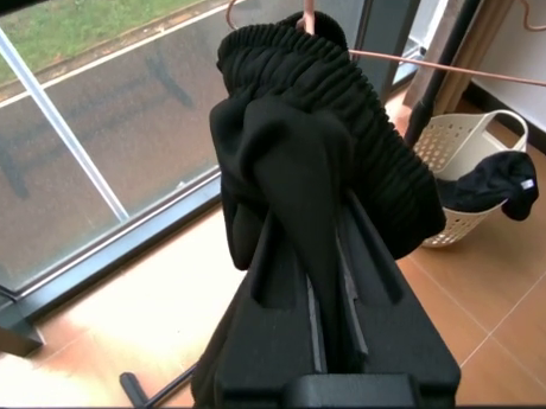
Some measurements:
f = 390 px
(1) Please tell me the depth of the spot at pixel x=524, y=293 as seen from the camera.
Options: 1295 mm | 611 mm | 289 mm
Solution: 1295 mm
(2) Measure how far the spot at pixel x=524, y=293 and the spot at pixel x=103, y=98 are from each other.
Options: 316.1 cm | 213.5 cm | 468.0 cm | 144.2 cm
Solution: 144.2 cm
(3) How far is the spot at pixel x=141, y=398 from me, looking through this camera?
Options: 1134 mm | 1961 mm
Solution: 1134 mm
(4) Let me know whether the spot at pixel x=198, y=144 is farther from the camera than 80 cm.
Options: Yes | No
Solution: Yes
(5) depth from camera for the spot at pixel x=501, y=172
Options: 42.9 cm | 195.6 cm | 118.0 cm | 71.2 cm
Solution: 118.0 cm
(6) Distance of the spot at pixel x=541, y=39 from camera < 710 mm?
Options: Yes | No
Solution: No
